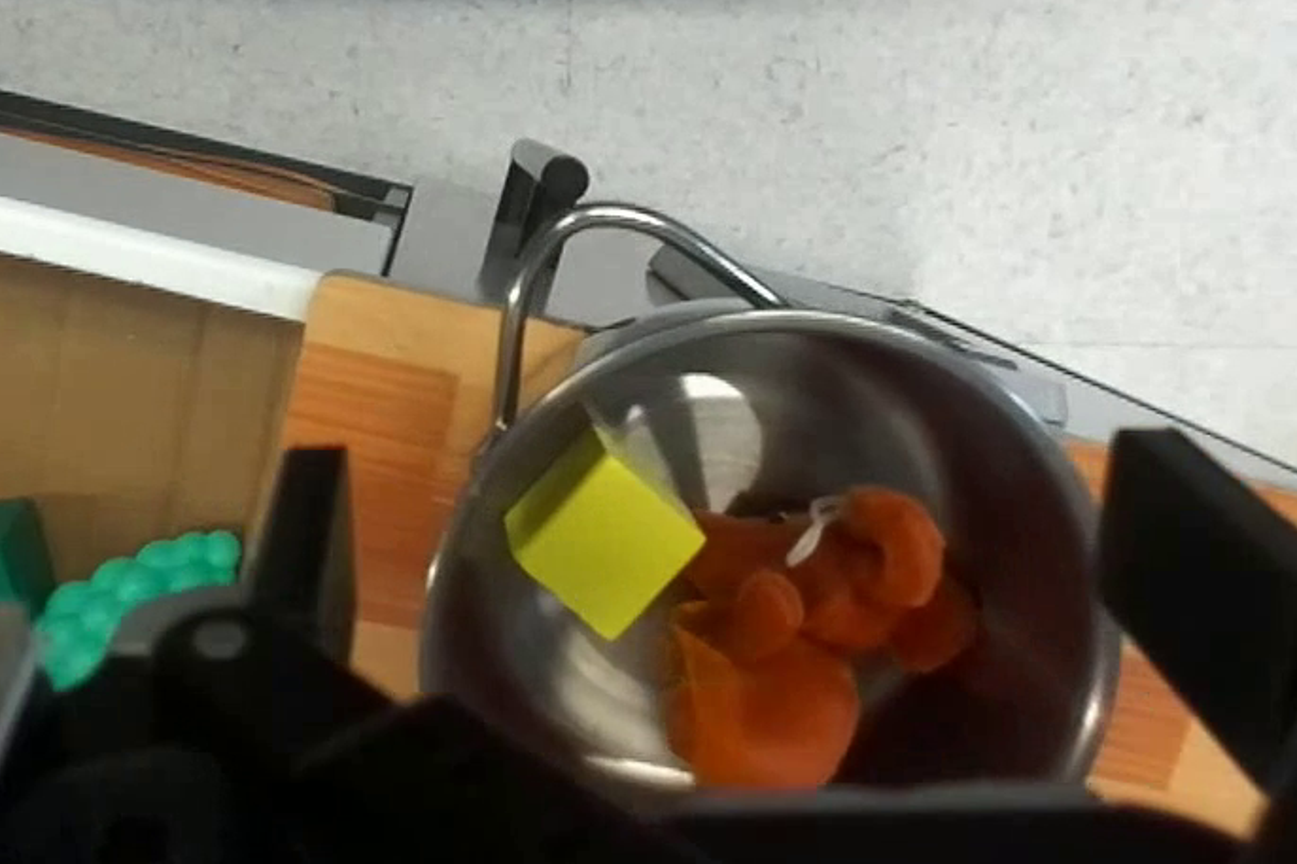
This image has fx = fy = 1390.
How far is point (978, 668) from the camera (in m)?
0.28
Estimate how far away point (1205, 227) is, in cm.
90.6
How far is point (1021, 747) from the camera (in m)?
0.27
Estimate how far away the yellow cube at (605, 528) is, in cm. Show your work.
Actual size: about 3.2 cm
Edges: (549, 590), (649, 481)
Size in pixels = sqrt((649 - 549)^2 + (590 - 481)^2) = 148 px
Depth = focal length * actual size / size in pixels = 1390 * 3.2 / 148 = 30.1 cm
